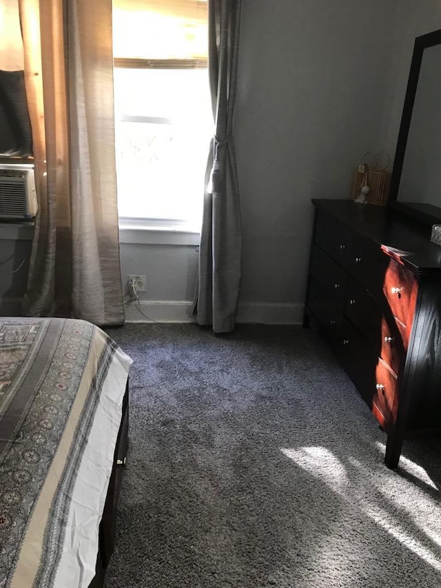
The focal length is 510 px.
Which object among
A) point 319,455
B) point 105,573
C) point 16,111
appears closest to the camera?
point 105,573

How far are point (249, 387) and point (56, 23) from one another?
210cm

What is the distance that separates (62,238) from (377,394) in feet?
6.34

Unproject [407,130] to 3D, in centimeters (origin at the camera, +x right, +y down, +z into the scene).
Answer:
(100, -87, 273)

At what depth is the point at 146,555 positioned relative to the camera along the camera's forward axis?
63.4 inches

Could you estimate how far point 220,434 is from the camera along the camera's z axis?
2213 mm

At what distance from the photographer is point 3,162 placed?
2.88m

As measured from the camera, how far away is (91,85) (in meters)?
2.70

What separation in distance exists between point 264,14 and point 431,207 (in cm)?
138

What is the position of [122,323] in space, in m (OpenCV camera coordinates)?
(-0.60, 0.18, 3.14)

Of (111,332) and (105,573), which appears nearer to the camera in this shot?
(105,573)

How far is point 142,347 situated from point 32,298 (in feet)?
2.38

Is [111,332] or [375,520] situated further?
[111,332]

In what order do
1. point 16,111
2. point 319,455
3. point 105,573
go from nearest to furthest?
point 105,573 < point 319,455 < point 16,111

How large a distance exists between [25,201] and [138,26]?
1125mm

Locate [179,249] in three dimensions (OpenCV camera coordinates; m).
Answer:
(-0.25, -0.27, 3.15)

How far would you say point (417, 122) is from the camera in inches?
104

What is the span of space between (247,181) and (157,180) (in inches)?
21.4

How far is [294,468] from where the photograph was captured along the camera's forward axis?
79.9 inches

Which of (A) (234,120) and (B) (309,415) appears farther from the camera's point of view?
(A) (234,120)

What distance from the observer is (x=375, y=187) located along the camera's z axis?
116 inches

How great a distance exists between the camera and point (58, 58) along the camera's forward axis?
8.71 feet

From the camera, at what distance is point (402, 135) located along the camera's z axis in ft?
9.11
